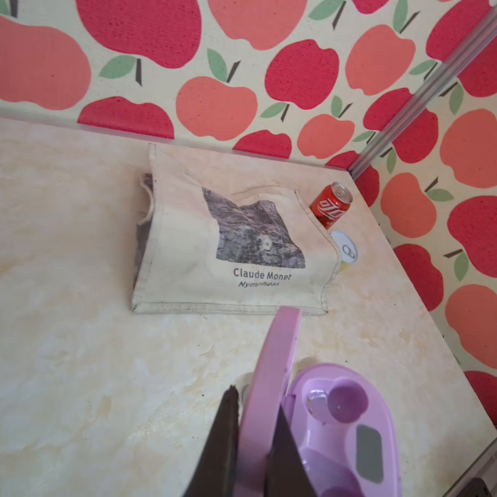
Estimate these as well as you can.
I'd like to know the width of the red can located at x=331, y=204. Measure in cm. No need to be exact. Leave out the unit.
8

